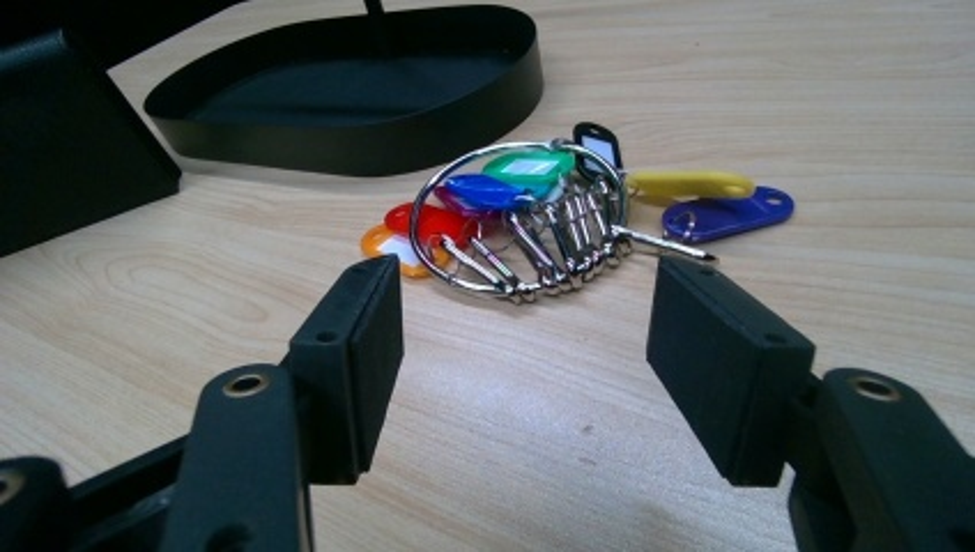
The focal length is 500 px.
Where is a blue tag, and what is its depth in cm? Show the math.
Pixel: (702, 219)
Opposite edges: (665, 227), (792, 202)
Span in pixels = sqrt((792 - 665)^2 + (227 - 202)^2) = 129 px
Actual span: about 4.6 cm
Distance = focal length * actual span / span in pixels = 500 * 4.6 / 129 = 17.8 cm
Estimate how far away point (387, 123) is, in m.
0.238
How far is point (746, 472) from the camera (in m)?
0.076
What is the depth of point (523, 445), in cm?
13.9
